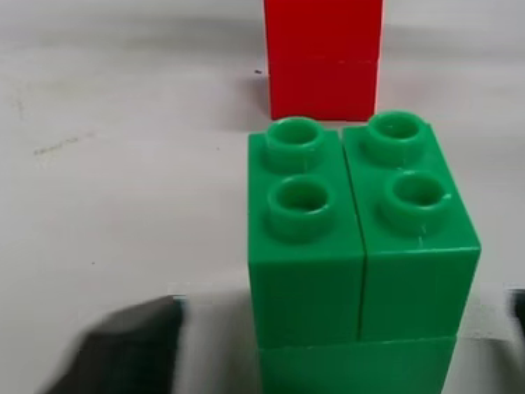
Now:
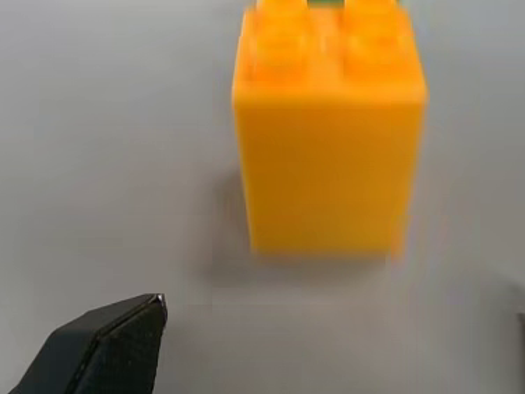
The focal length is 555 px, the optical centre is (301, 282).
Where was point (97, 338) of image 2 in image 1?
on the gripper
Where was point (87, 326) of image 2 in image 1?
on the gripper
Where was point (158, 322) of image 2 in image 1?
on the gripper
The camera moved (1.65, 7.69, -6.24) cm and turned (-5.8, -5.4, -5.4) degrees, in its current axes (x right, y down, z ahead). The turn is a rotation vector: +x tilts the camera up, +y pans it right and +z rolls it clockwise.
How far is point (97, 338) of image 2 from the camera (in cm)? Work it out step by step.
In image 1: it moves with the camera, so can't triangulate
Estimated depth ≈ 7.2 cm
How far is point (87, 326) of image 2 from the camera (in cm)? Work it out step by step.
In image 1: it moves with the camera, so can't triangulate
Estimated depth ≈ 7.7 cm
